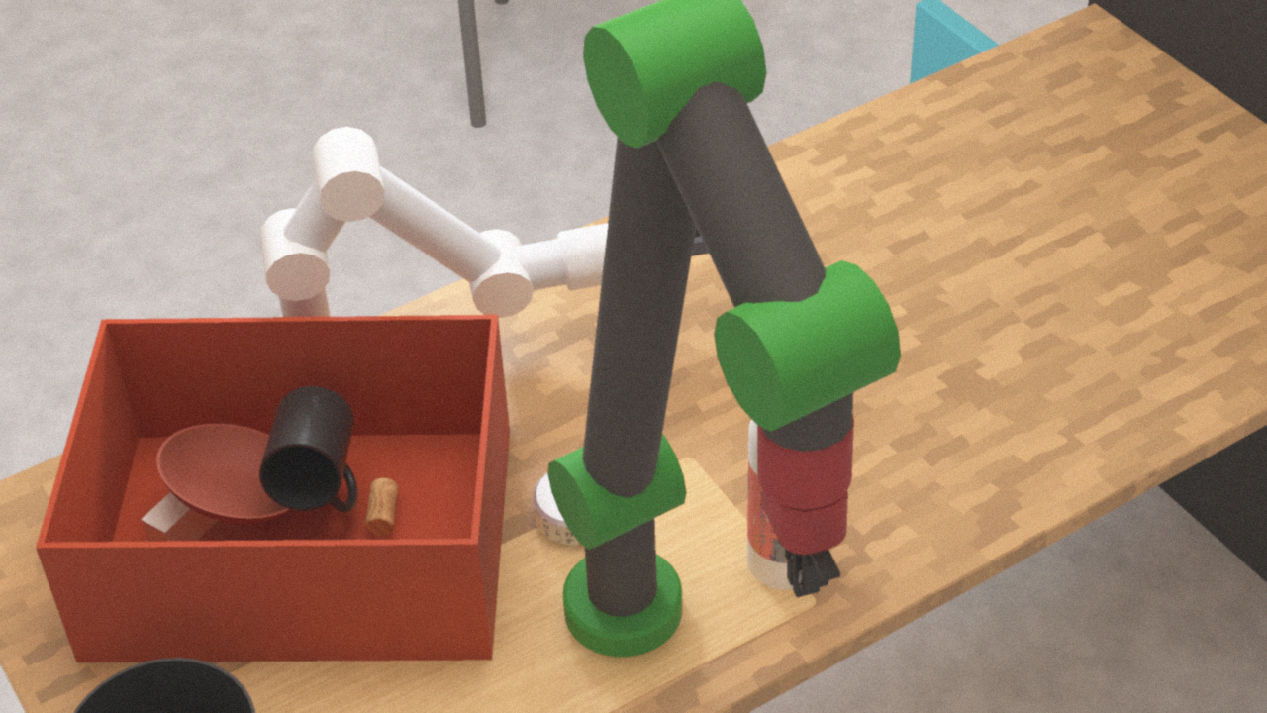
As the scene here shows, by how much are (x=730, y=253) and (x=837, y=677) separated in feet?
4.947

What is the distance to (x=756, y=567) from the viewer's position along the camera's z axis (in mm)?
2019

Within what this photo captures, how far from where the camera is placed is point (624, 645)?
76.74 inches

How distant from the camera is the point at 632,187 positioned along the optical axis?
1.495 m

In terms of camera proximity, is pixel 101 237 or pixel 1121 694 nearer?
pixel 1121 694

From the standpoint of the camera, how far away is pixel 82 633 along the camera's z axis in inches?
76.74

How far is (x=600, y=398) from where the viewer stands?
172.7 cm

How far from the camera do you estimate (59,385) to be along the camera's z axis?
10.652 feet

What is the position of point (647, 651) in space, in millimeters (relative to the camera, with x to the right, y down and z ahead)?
(14, 280, 1964)

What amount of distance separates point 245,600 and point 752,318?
737 mm

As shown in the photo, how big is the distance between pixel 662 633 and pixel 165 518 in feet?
1.668

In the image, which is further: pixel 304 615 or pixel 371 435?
pixel 371 435

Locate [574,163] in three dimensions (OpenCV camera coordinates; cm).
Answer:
(-10.3, -33.6, 360.3)

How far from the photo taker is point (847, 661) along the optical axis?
282.0 centimetres

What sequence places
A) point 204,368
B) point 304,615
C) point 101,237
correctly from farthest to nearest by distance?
point 101,237 > point 204,368 > point 304,615

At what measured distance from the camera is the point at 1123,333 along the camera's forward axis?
7.429 feet

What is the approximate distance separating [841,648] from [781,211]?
69.9 cm

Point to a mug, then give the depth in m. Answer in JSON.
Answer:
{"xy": [304, 466], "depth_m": 2.075}
